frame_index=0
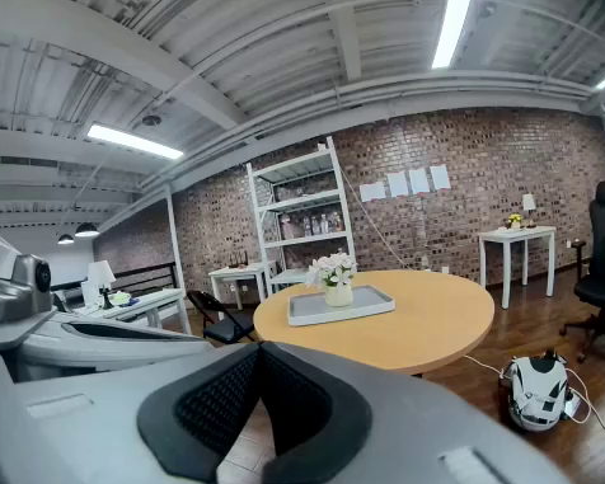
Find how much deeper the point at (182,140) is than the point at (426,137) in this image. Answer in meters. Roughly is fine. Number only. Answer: 0.4
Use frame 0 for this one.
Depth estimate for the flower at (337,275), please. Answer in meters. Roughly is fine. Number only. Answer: 0.7
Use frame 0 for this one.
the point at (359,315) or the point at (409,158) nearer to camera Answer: point at (359,315)
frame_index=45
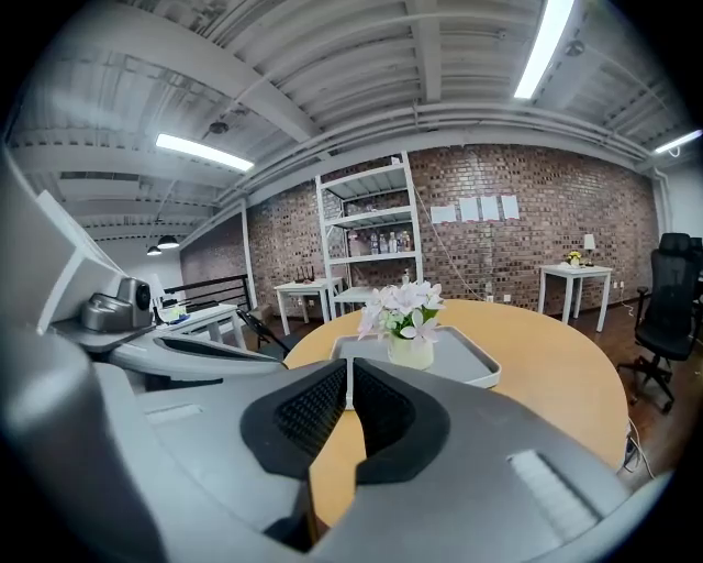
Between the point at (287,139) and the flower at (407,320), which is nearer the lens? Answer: flower at (407,320)
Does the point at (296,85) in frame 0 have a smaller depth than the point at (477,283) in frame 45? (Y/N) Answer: N
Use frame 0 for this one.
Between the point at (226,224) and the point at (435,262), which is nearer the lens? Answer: point at (435,262)
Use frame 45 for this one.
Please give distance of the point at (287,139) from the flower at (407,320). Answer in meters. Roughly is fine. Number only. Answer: 3.0
